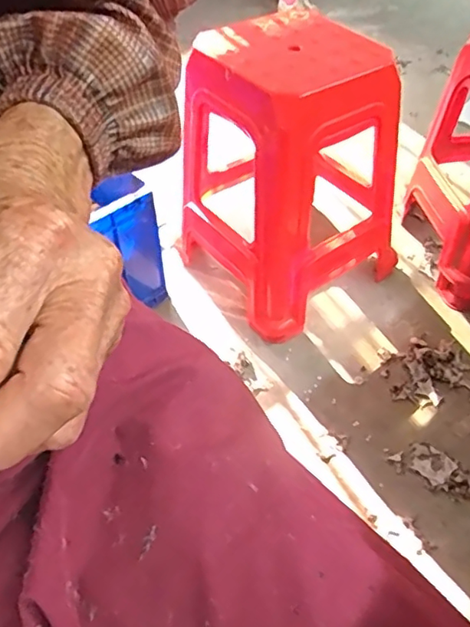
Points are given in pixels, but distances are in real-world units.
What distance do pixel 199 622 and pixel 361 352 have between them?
0.93m

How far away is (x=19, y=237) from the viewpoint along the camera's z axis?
0.16 m

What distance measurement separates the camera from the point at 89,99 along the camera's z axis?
265mm

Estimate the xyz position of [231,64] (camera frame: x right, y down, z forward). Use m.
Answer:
(-0.004, -0.413, 0.912)

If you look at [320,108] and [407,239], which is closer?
[320,108]

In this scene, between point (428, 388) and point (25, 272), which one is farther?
point (428, 388)

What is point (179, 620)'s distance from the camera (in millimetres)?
246

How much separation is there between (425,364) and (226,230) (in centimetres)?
47.9

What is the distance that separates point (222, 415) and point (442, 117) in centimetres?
115.6

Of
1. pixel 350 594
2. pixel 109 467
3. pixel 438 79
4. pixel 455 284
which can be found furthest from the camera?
pixel 438 79

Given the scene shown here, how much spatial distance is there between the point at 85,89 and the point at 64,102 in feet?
0.05

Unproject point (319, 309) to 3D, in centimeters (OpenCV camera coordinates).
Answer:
(18.7, -0.9, 119.6)

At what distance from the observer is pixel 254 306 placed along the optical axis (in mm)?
1103

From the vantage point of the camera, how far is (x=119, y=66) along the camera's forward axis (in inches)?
10.45

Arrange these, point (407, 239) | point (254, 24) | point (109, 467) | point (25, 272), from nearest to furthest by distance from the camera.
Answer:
point (25, 272), point (109, 467), point (254, 24), point (407, 239)

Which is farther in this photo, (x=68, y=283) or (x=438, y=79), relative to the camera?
(x=438, y=79)

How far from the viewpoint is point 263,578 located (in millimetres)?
240

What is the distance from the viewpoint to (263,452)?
0.29 m

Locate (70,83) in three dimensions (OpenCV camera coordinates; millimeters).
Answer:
(-74, -105, 260)

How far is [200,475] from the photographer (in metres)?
0.27

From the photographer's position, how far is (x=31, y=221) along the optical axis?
0.17m

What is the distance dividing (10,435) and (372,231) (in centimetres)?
107.0

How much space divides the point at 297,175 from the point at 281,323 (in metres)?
0.32
